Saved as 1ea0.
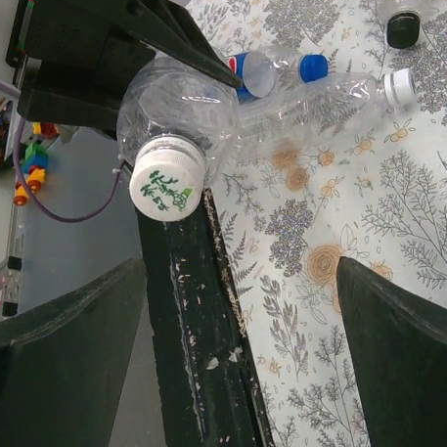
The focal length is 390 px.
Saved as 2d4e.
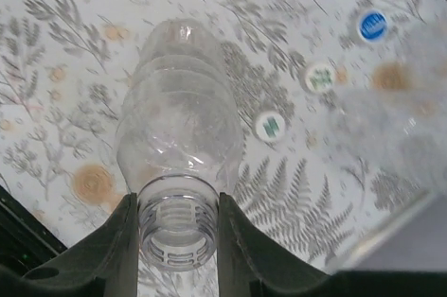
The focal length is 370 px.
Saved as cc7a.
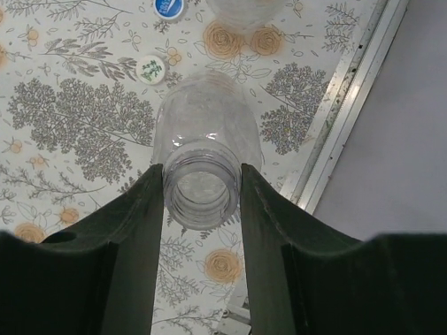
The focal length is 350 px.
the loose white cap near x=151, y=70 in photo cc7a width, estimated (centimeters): 2.9
